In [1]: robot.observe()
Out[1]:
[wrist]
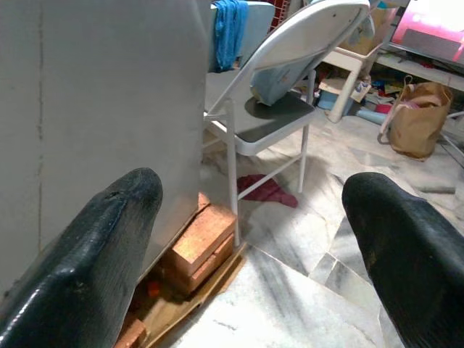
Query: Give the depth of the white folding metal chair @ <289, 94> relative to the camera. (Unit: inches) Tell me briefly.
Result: Estimated at 39.9 inches.
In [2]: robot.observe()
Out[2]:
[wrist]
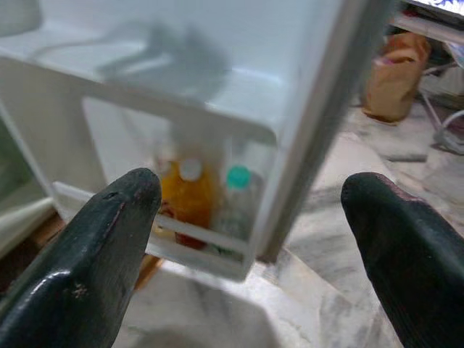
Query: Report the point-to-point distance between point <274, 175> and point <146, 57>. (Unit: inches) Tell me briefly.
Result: It's about 7.2 inches.
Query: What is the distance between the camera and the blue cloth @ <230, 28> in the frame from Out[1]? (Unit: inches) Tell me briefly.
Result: The blue cloth @ <230, 28> in the frame from Out[1] sits about 36.6 inches away.
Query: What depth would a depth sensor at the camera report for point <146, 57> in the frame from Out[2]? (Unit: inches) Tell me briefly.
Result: Looks like 12.0 inches.
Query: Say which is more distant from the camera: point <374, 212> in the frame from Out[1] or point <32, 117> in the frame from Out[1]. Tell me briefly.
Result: Point <32, 117> in the frame from Out[1] is further away.
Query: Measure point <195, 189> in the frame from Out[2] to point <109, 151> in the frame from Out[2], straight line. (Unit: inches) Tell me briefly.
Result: ~6.3 inches
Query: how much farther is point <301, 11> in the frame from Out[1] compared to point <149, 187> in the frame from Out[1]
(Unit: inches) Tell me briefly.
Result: I'd say 19.1 inches.
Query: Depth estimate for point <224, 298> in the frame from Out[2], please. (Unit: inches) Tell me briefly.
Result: Estimated at 29.9 inches.
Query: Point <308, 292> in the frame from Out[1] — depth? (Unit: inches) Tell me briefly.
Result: I'd estimate 35.7 inches.
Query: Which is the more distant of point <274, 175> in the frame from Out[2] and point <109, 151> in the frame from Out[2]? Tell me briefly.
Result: It's point <109, 151> in the frame from Out[2].
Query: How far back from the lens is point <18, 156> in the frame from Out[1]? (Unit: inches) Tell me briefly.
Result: Depth: 11.4 inches.
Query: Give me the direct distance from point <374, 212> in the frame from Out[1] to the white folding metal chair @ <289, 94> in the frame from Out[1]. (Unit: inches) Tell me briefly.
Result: Around 38.8 inches, point to point.
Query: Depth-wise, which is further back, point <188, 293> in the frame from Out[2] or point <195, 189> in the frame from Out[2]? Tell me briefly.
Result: Point <188, 293> in the frame from Out[2].
